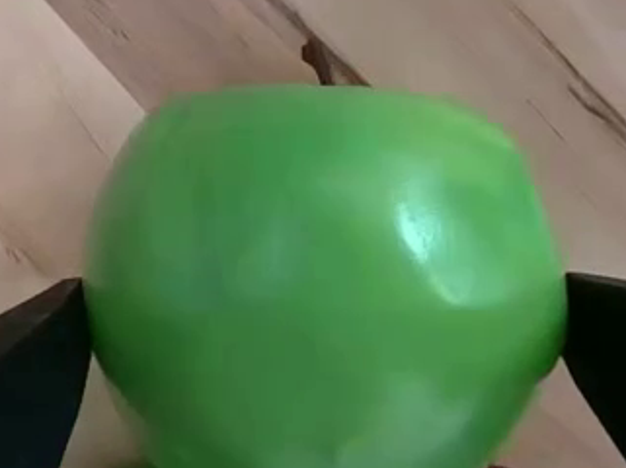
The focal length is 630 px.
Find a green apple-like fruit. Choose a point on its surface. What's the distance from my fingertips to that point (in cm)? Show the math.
Where the fingertips would meet: pixel (327, 300), depth ≈ 10.9 cm
Green apple-like fruit: pixel (324, 301), depth ≈ 7.9 cm
Ahead = object depth - fingertip depth = 7.9 - 10.9 = -3.0 cm
Right of the fingertips ≈ -0.3 cm
Down from the fingertips ≈ -0.5 cm
Total distance = √(ahead² + right² + down²) = √((-3.0)² + (-0.3)² + (-0.5)²) = 3.1 cm
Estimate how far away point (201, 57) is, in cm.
15.0
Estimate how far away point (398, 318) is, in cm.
7.9
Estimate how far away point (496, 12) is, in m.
0.14
